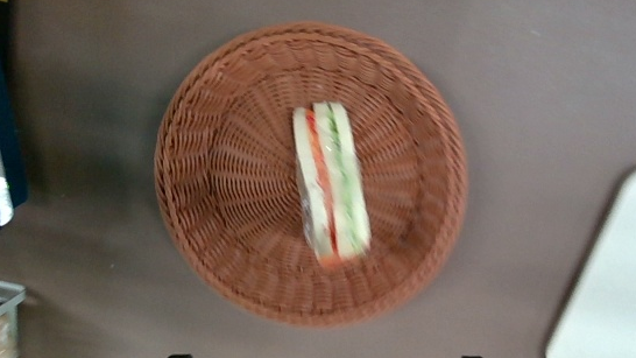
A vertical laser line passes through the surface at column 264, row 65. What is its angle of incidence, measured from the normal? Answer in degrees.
57
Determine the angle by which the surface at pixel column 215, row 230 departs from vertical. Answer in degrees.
33
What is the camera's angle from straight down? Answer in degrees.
16
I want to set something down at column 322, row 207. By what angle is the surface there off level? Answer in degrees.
35
